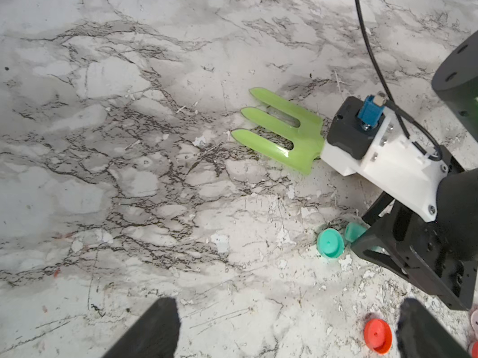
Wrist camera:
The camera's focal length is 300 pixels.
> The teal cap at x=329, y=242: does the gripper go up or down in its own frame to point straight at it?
down
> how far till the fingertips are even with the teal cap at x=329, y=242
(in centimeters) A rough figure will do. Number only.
16
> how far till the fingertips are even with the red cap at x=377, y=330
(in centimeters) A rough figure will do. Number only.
12
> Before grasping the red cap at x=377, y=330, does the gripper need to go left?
No
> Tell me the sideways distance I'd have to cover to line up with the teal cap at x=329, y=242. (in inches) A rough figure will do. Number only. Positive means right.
2
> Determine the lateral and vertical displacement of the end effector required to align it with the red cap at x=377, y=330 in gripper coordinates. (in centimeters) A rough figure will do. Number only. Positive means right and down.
9, 19
